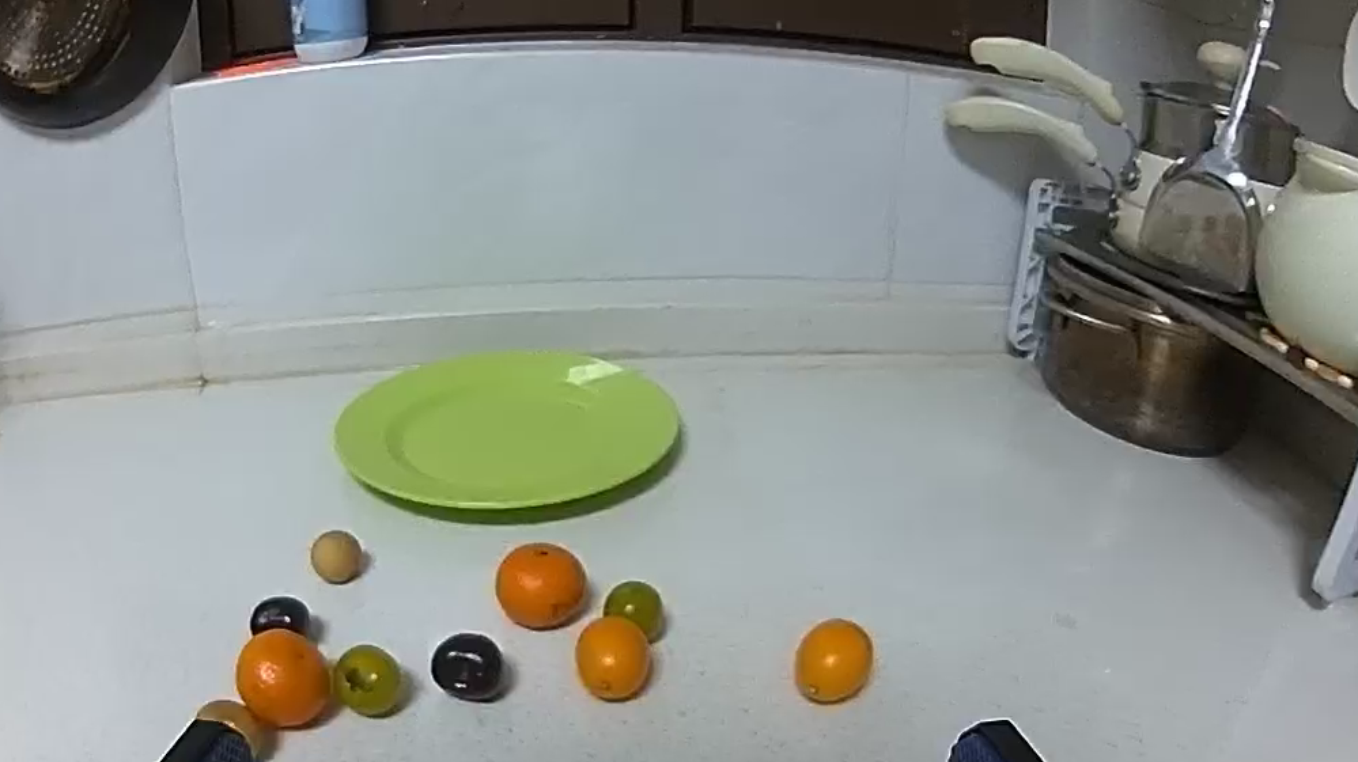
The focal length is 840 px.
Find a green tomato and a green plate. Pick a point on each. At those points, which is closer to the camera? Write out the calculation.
Green tomato: at (366, 679), depth ≈ 31.4 cm
Green plate: at (494, 428), depth ≈ 54.5 cm
Depths: 31.4 < 54.5
Closer to the camera: green tomato
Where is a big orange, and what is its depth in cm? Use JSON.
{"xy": [283, 679], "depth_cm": 30.3}
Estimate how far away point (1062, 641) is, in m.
0.358
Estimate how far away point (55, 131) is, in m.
0.524
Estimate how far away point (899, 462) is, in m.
0.516
